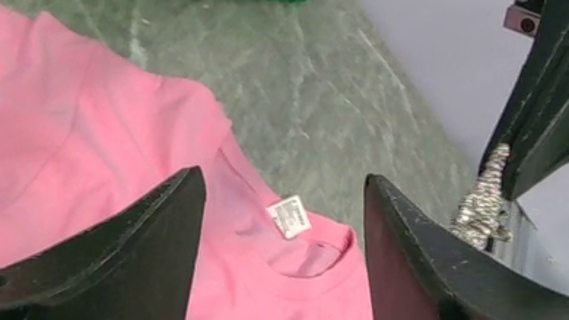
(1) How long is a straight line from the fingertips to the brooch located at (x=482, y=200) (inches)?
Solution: ~2.1 inches
